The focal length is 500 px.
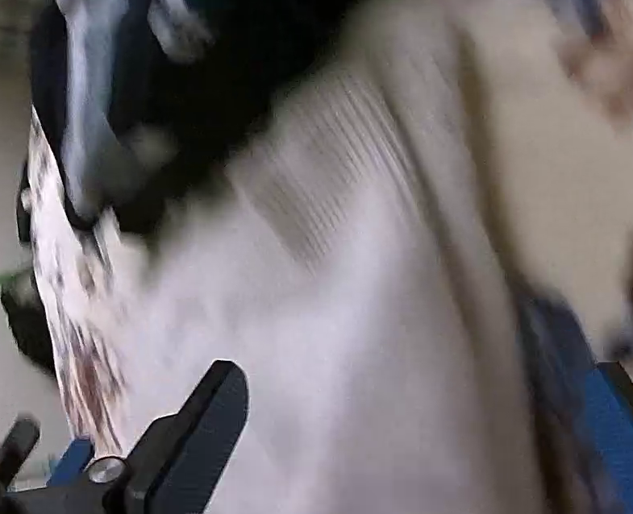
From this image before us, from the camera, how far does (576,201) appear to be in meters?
0.164

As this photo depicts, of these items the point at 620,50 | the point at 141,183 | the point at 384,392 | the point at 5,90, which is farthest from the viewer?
the point at 5,90

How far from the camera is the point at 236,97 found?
25.5 cm

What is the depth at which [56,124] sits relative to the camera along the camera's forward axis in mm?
365

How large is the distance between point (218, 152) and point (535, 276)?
0.679 ft

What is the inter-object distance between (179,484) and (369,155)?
16.3cm

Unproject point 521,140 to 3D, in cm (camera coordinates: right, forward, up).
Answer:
(8.0, 18.0, 4.6)

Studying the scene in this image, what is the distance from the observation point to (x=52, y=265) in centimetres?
80.6

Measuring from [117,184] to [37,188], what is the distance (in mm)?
768

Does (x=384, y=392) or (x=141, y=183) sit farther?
(x=141, y=183)

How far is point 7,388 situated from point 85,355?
1613 millimetres

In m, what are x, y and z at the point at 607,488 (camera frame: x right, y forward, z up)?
(0.113, 0.161, -0.098)

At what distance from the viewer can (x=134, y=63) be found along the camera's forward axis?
0.237m

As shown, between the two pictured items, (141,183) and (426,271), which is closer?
(426,271)

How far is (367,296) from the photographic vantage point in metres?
0.206

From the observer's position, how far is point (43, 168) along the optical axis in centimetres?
86.0

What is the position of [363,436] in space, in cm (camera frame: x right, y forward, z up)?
(1.8, 20.6, -7.8)

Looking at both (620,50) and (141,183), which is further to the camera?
(141,183)

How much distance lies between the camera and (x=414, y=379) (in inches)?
7.53

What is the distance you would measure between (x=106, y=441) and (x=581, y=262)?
0.653 meters

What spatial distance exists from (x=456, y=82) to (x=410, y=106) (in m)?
0.023

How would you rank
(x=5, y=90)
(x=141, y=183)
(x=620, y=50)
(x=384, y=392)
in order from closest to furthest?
1. (x=620, y=50)
2. (x=384, y=392)
3. (x=141, y=183)
4. (x=5, y=90)

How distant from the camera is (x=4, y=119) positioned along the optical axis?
1792mm
